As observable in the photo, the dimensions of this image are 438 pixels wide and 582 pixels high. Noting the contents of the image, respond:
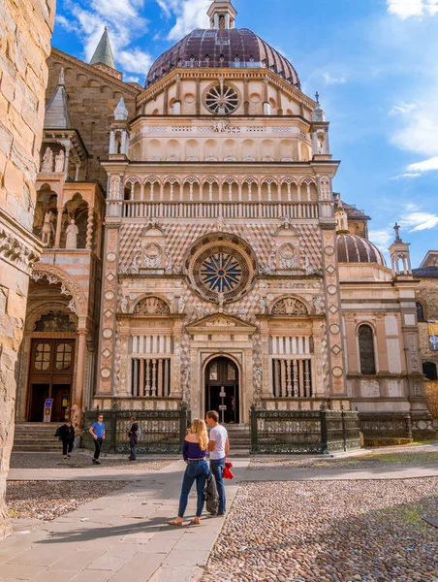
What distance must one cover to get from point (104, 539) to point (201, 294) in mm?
21160

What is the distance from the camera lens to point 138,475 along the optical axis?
13.6m

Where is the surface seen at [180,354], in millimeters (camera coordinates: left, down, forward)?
(1951, 3235, 26312)

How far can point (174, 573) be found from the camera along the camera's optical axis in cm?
529

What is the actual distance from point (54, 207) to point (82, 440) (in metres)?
13.6

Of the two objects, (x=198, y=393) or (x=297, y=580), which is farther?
(x=198, y=393)

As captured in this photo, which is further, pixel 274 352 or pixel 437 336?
pixel 437 336

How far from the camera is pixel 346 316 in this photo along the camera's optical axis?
106 ft

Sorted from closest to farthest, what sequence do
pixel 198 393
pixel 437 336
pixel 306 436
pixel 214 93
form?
1. pixel 306 436
2. pixel 198 393
3. pixel 214 93
4. pixel 437 336

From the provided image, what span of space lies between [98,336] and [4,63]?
21.6 metres

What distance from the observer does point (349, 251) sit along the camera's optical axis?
1421 inches

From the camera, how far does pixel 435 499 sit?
9.98 m

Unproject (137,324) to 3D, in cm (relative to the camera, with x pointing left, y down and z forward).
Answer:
(426, 174, 2688)

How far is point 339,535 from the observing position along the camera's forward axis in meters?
7.07

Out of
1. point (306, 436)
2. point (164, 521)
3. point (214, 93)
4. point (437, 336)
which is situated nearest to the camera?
point (164, 521)

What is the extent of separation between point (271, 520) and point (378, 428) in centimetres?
2292

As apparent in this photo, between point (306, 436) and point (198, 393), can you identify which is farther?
point (198, 393)

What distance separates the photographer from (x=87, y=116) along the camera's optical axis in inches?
1364

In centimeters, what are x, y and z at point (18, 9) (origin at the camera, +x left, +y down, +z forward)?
(299, -420, 771)

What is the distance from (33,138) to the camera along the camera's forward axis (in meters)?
8.12

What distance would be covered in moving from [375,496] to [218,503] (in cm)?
390

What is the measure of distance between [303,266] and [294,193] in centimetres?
438

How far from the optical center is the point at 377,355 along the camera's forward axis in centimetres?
3152
